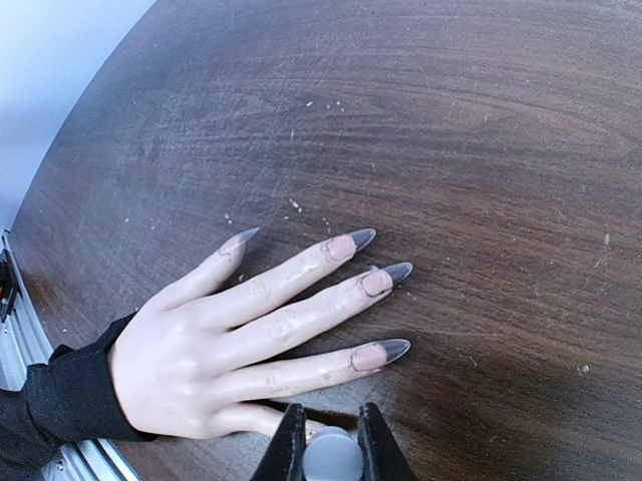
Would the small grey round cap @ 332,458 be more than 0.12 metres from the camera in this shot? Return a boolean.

false

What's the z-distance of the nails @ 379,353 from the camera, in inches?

4.8 inches

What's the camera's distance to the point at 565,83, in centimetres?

14.2 centimetres

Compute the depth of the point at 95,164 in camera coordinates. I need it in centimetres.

34.4 centimetres

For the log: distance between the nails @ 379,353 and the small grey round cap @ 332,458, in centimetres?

6.0 centimetres

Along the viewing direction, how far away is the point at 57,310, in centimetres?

27.3 centimetres

